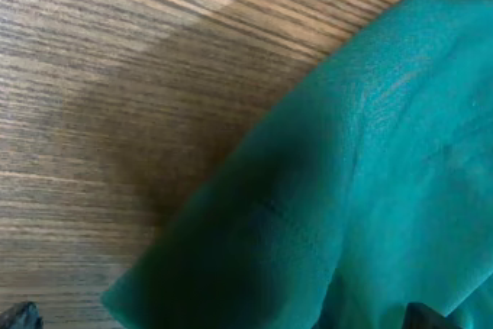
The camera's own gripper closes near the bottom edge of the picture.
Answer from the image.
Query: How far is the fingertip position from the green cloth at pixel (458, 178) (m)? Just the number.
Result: 0.131
